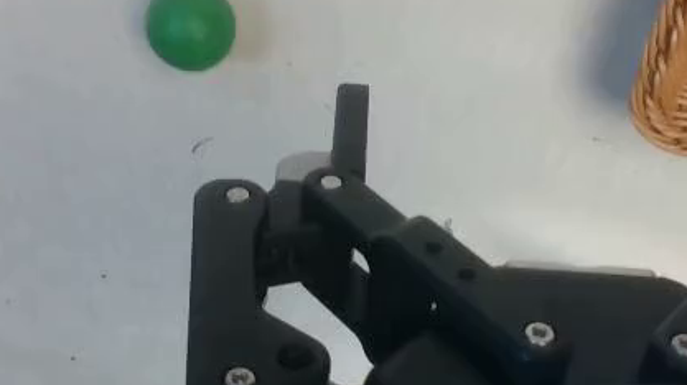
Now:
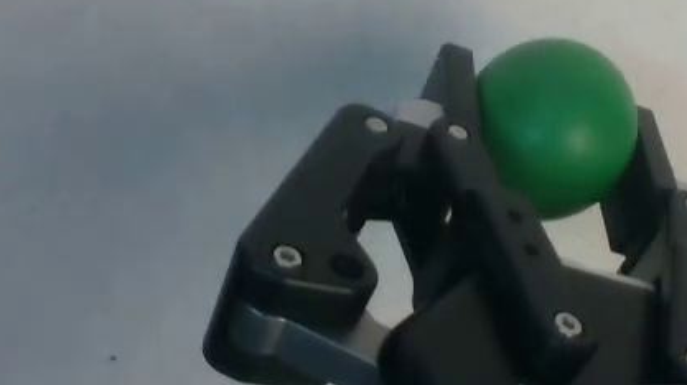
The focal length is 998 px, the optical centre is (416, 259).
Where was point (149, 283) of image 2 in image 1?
[101, 225]
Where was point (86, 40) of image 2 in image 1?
[1, 94]
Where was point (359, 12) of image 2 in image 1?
[134, 38]
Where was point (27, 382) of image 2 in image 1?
[63, 302]
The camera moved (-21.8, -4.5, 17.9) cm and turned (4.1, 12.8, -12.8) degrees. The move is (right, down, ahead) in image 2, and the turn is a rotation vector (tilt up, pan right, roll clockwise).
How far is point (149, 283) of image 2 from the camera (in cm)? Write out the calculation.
In image 1: (101, 225)
Lens distortion: small
Without the rotation = (101, 225) rotated by (-4.1, -12.8, 12.8) degrees = (-155, 194)
Parallax in x = -155 − 149 = -304 px
Pixels from centre = -155 − 416 = -571 px
Depth = (focal length × move right − pixels from centre × move ahead) ÷ parallax = (998 × (-21.8) − (-571) × 17.9) ÷ (-304) = (-21756.4 − (-10220.9)) ÷ (-304) = -11535.5 ÷ (-304) = 37.9 cm
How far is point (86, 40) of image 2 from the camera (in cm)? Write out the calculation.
In image 1: (1, 94)
Lens distortion: small
Without the rotation = (1, 94) rotated by (-4.1, -12.8, 12.8) degrees = (-235, 26)
Parallax in x = -235 − 86 = -321 px
Pixels from centre = -235 − 416 = -651 px
Depth = (focal length × move right − pixels from centre × move ahead) ÷ parallax = (998 × (-21.8) − (-651) × 17.9) ÷ (-321) = (-21756.4 − (-11652.9)) ÷ (-321) = -10103.5 ÷ (-321) = 31.5 cm
